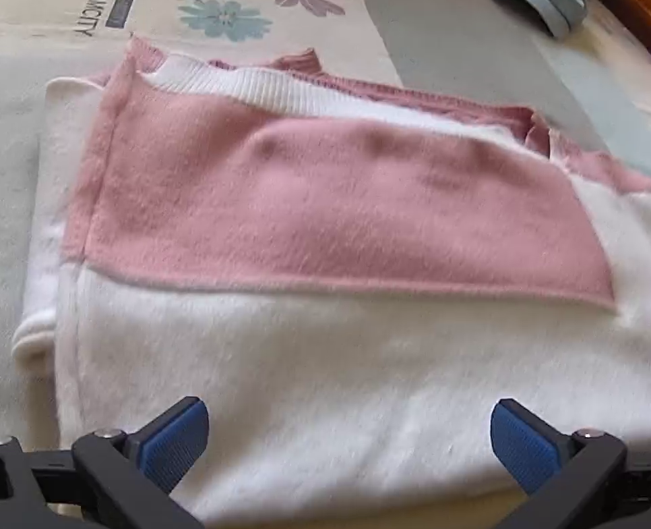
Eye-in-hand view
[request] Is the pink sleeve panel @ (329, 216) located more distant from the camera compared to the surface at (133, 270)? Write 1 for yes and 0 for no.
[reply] 1
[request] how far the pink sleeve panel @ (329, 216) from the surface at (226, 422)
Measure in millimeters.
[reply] I'd say 101mm.
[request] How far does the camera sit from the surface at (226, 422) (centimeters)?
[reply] It's 17.0cm away.
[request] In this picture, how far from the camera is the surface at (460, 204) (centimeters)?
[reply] Its depth is about 27.4cm.
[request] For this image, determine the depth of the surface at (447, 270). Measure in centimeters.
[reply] 23.5cm from the camera.
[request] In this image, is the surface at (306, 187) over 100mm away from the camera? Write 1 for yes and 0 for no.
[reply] 1
